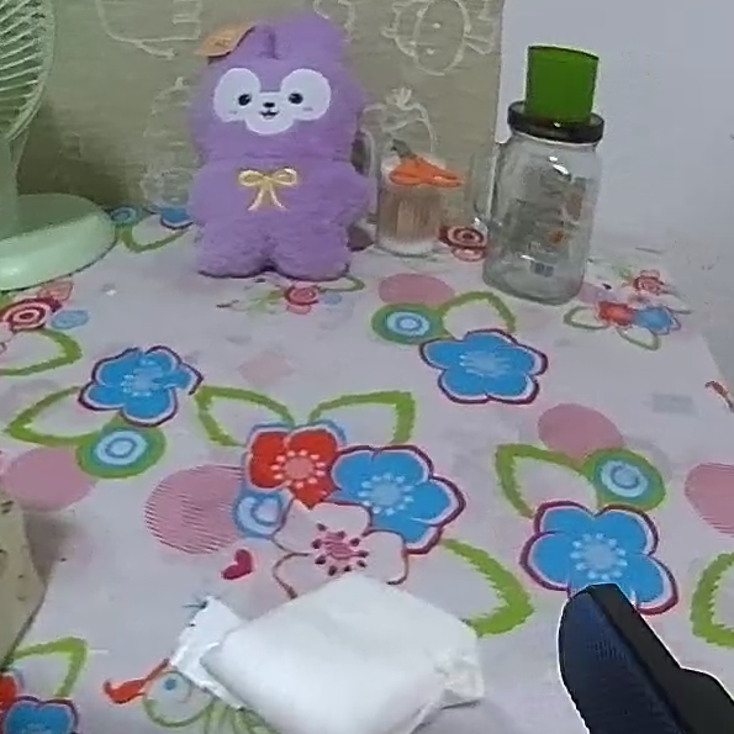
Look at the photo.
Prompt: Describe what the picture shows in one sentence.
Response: A table with a flowered cloth holds a purple plush toy, a clear jar with a green top, a small container with an orange item on it, and a white packet, with part of a pale green fan at the left and a dark gripper finger at the lower right.

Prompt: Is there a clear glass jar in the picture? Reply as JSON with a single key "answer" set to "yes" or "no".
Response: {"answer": "yes"}

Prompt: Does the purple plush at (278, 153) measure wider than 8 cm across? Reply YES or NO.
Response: YES

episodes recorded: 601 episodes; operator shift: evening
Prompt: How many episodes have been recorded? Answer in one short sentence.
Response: 601 episodes have been recorded.

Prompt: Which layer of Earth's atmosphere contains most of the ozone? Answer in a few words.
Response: The stratosphere

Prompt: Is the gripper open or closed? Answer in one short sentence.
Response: It can't be told for sure, because only one dark finger of the gripper is in view.

